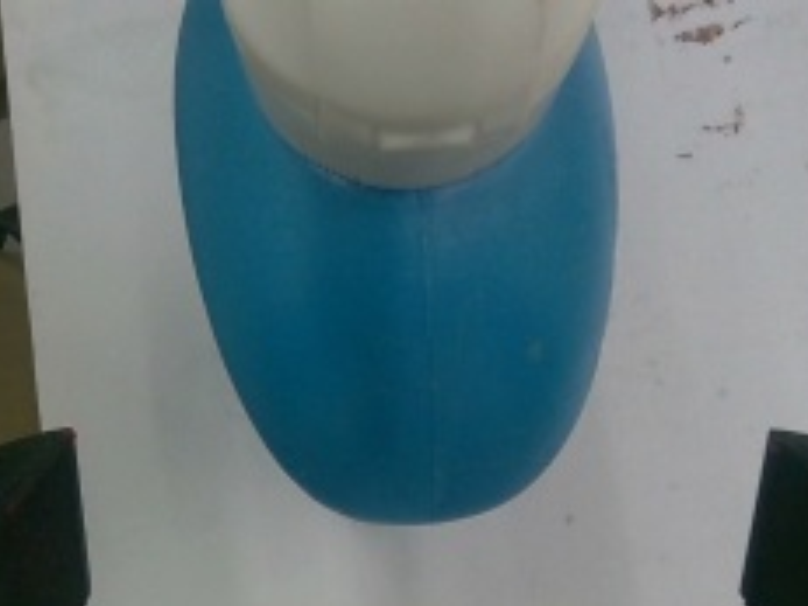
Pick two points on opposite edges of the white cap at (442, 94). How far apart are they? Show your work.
Actual size ~ 2.5 cm
Edge pixels: (257, 94), (550, 94)
Apparent size = 550 - 257 = 293 px
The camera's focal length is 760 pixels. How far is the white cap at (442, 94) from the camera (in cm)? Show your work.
Depth = focal length * actual size / apparent size = 760 * 2.5 / 293 = 6.5 cm
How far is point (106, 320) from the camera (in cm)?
25.3
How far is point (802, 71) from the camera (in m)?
0.256
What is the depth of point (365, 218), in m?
0.075
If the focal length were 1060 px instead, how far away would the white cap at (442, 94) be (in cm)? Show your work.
Depth = focal length * actual size / apparent size = 1060 * 2.5 / 293 = 9.0 cm
